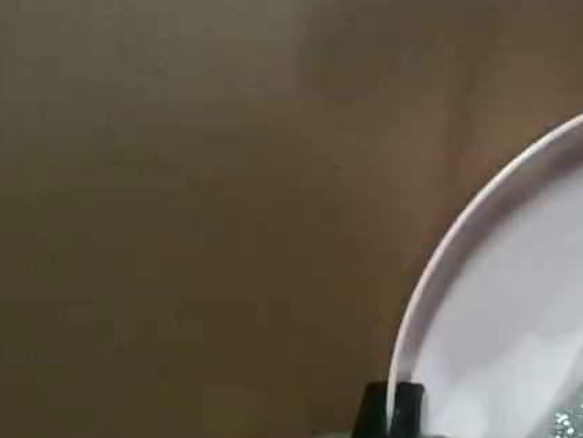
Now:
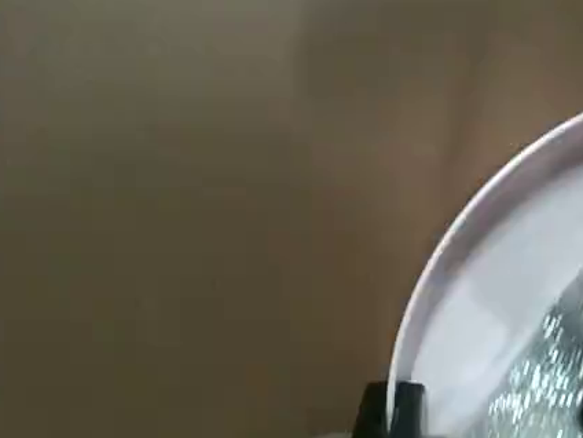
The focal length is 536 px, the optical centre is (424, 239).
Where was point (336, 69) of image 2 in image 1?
[340, 71]
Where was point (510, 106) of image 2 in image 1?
[513, 106]
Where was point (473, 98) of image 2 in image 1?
[476, 98]
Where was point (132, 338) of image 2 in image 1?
[141, 337]
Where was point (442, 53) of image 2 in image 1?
[445, 54]
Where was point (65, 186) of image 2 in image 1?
[74, 188]
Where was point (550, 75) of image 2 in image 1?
[552, 75]
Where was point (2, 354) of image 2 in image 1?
[13, 354]
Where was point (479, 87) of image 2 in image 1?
[481, 88]
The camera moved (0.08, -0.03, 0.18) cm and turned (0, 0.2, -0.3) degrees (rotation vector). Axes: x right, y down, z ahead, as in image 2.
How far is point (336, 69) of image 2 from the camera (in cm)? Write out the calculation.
Same point in image 1: (340, 71)
Lens distortion: small
Corrected for the turn = (340, 71) rotated by (0, -0.2, 0.3) degrees = (339, 70)
Disparity in x = 339 - 336 = 3 px, too small to triangulate
Estimated depth ~ 13.6 cm
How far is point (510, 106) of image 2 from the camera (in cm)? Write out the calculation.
Same point in image 1: (513, 106)
Lens distortion: small
Corrected for the turn = (513, 106) rotated by (0, -0.2, 0.3) degrees = (512, 107)
Disparity in x = 512 - 510 = 2 px, too small to triangulate
Estimated depth ~ 14.8 cm
